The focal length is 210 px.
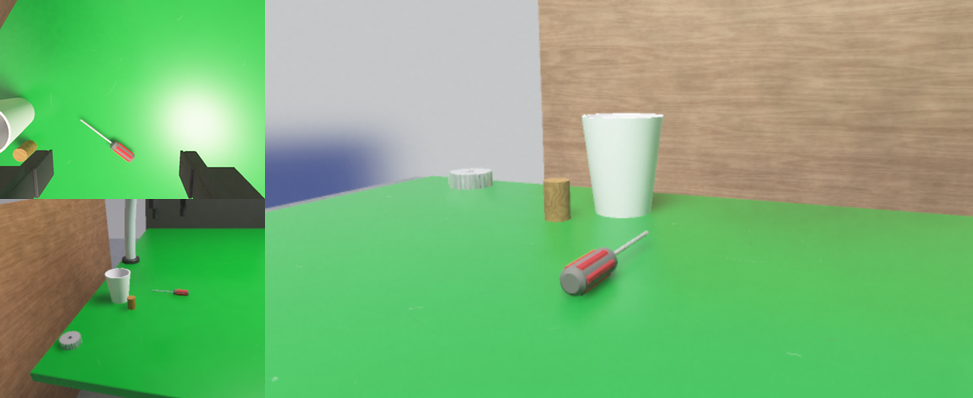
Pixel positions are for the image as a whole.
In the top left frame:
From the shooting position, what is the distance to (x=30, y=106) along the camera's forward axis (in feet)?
1.32

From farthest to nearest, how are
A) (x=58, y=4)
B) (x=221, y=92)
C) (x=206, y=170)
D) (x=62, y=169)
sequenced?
(x=62, y=169), (x=221, y=92), (x=58, y=4), (x=206, y=170)

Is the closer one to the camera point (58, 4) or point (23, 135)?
point (58, 4)

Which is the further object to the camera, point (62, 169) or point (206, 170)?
point (62, 169)

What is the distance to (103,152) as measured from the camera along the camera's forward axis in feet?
1.41

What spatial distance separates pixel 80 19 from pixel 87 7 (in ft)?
0.08

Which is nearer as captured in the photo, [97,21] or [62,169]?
[97,21]

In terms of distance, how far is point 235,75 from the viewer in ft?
1.28

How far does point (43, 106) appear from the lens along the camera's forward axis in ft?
1.34

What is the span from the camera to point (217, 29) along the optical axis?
375 mm

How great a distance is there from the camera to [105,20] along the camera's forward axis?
1.228 feet

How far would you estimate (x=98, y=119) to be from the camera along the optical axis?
41.4 centimetres

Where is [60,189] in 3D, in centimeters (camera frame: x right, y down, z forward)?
(-15.7, 19.6, 44.9)

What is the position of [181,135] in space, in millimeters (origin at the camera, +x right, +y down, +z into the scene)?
(99, 74, 419)

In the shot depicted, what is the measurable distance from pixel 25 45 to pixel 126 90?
20.7 centimetres

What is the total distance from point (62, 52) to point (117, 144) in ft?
0.67

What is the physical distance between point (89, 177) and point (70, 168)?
0.04 m

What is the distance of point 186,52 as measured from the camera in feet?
1.26

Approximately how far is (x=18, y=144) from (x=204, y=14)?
1.452ft

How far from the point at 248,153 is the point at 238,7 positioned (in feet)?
0.93

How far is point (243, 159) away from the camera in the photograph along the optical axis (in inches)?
16.84

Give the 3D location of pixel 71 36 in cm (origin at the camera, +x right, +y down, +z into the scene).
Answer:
(-11.3, -11.7, 38.1)

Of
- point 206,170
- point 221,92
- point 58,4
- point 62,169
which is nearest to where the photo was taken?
point 206,170
